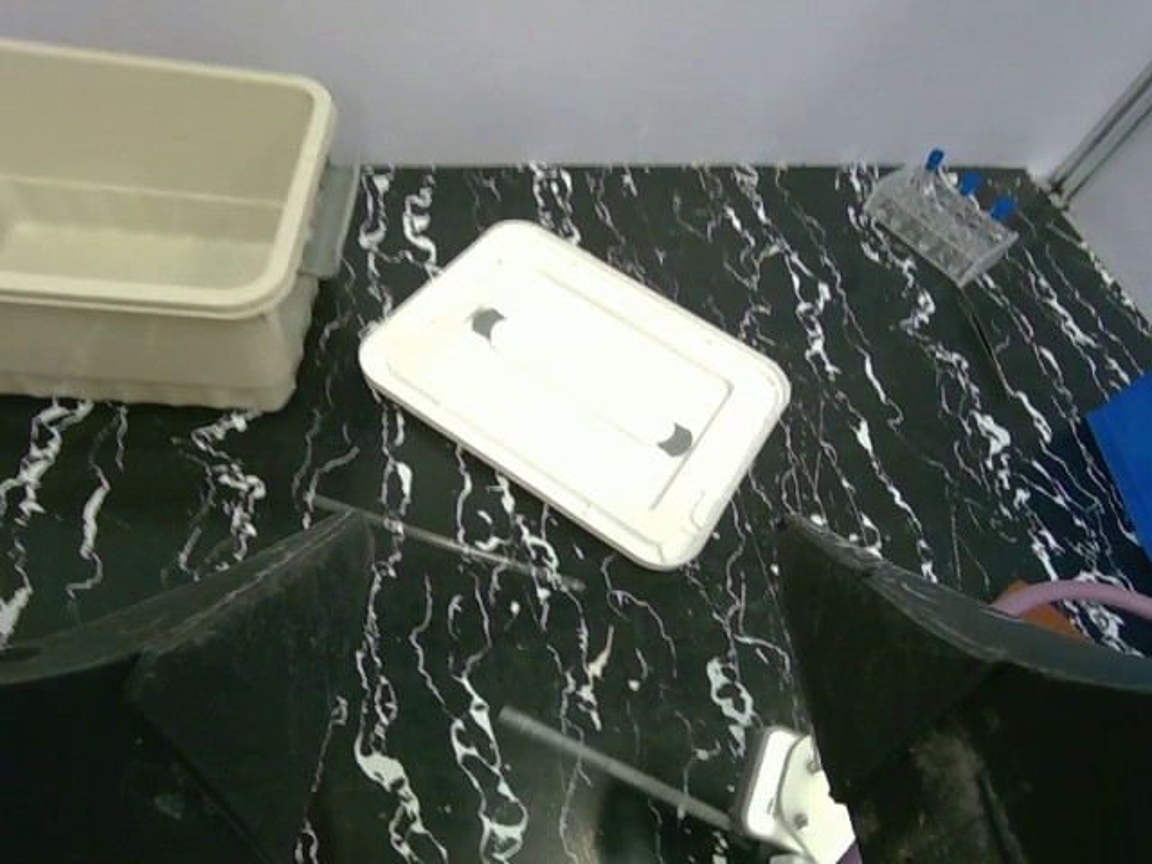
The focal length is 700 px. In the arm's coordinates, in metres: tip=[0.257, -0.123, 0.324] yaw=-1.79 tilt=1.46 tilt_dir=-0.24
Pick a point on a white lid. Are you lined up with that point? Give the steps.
White lid: pixel (576, 387)
Where the gripper would land if lowered vertically: (490, 766)
Error right in the image ≈ 0.047 m
Error up in the image ≈ 0.275 m
Image right, in the arm's axes = (cos(yaw), sin(yaw)) = (cos(-1.79), sin(-1.79)) = (-0.217, -0.976)
Image up, in the arm's axes = (-sin(yaw), cos(yaw)) = (0.976, -0.217)
Move = error right * image right + error up * image up = 0.047 * (-0.217, -0.976) + 0.275 * (0.976, -0.217) = (0.258, -0.106) m
Goal = tip + move = (0.257, -0.123) + (0.258, -0.106) = (0.515, -0.229) m
Length of the move = sqrt(0.258^2 + (-0.106)^2) = 0.279 m
Lined up (within 0.02 m)? 0.279 >= 0.02, so no
